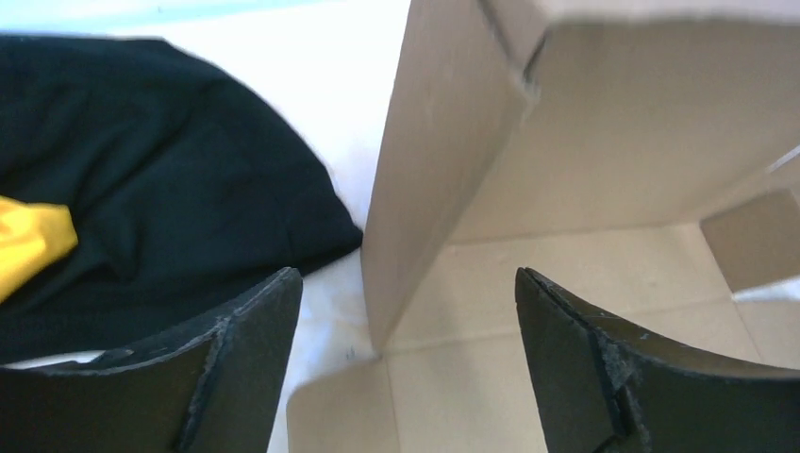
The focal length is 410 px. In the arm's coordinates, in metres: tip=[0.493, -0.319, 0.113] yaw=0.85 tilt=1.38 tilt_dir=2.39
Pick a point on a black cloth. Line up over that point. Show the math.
Black cloth: pixel (142, 142)
Going straight down, the gripper lands at: (406, 279)
Gap right in the picture ~ -0.140 m
Gap up in the picture ~ 0.097 m
Picture right, in the arm's axes = (cos(yaw), sin(yaw)) = (cos(0.85), sin(0.85)) = (0.660, 0.751)
Picture up, in the arm's axes = (-sin(yaw), cos(yaw)) = (-0.751, 0.660)
Move = gap right * picture right + gap up * picture up = -0.140 * (0.660, 0.751) + 0.097 * (-0.751, 0.660) = (-0.165, -0.041) m
New position = tip + move = (0.493, -0.319) + (-0.165, -0.041) = (0.328, -0.360) m
Distance to move = sqrt((-0.165)**2 + (-0.041)**2) = 0.170 m
Lined up to begin with (within 0.02 m)? 0.170 >= 0.02, so no
